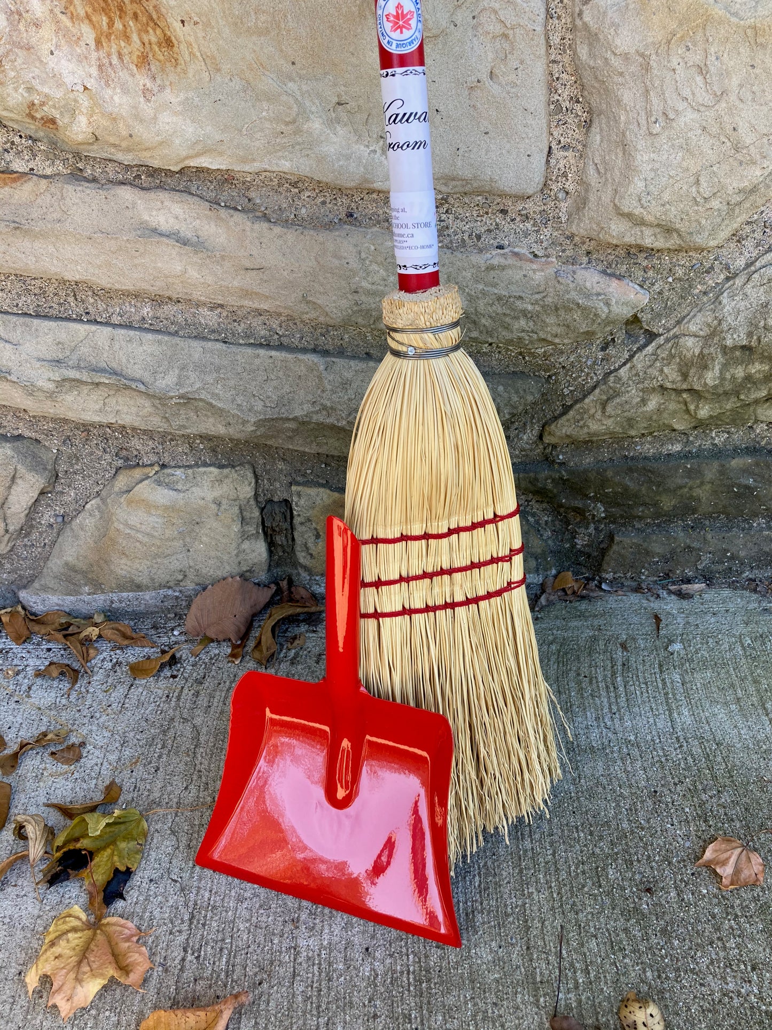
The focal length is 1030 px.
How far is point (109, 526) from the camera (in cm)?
79.8
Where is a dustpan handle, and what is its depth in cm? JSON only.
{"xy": [342, 608], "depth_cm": 60.7}
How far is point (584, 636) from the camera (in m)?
0.784
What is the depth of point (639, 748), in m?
0.696
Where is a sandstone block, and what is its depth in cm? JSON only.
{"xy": [160, 533], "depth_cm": 79.7}
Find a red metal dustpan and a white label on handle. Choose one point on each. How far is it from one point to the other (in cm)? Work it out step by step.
Red metal dustpan: pixel (337, 786), depth ≈ 63.6 cm
White label on handle: pixel (410, 169), depth ≈ 57.0 cm
Gap across the image ≈ 36.3 cm
Depth gap = 63.6 - 57.0 = 6.6 cm
Total distance = √(gap across the image² + depth gap²) = √(36.3² + 6.6²) = 36.9 cm
